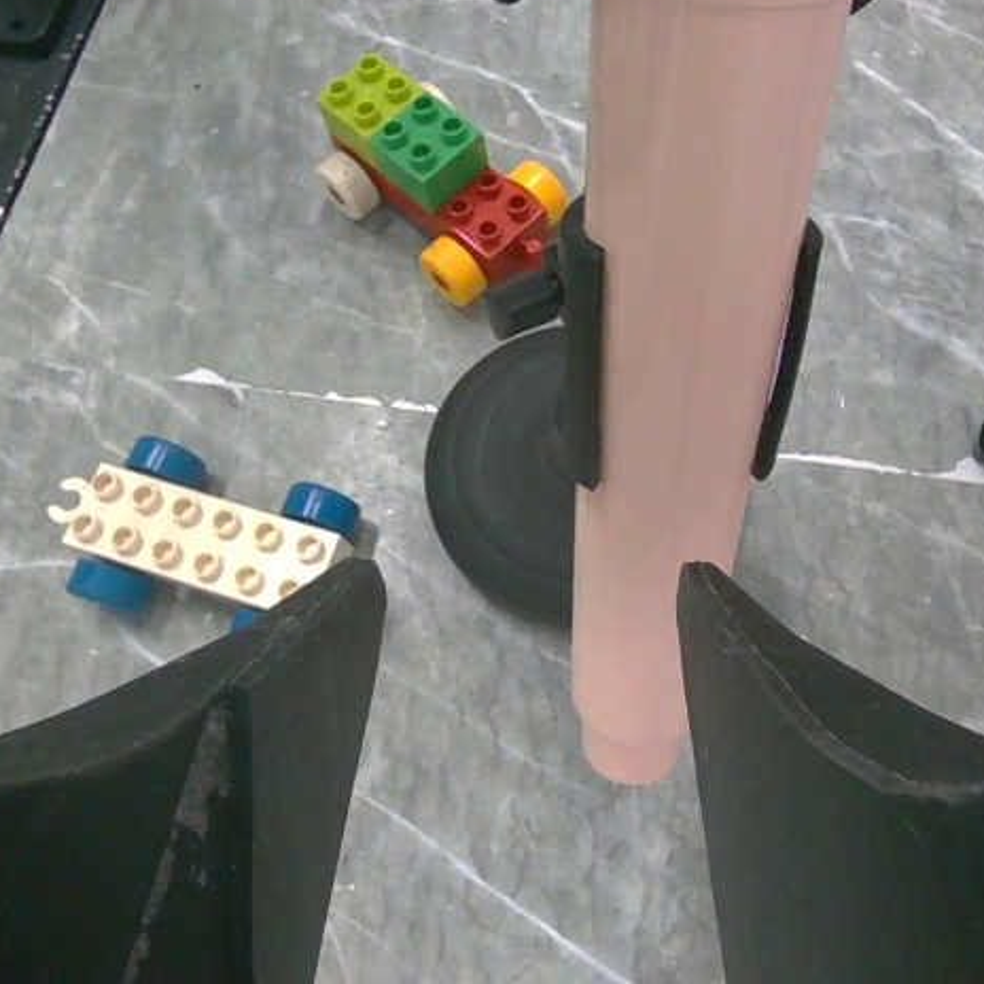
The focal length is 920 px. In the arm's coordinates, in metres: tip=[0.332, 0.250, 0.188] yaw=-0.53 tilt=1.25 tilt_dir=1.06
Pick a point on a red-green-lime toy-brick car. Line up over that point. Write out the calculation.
Red-green-lime toy-brick car: pixel (406, 162)
Where the gripper would land: (571, 719)
Offset right in the image ≈ -0.060 m
Offset up in the image ≈ 0.199 m
Image right, in the arm's axes = (cos(yaw), sin(yaw)) = (cos(-0.53), sin(-0.53)) = (0.863, -0.506)
Image up, in the arm's axes = (-sin(yaw), cos(yaw)) = (0.506, 0.863)
Move = offset right × image right + offset up × image up = -0.060 × (0.863, -0.506) + 0.199 × (0.506, 0.863) = (0.049, 0.202) m
Goal = tip + move = (0.332, 0.250) + (0.049, 0.202) = (0.381, 0.452) m
Distance to move = √(0.049² + 0.202²) = 0.208 m
Lined up already (within 0.02 m)? 0.208 ≥ 0.02, so no
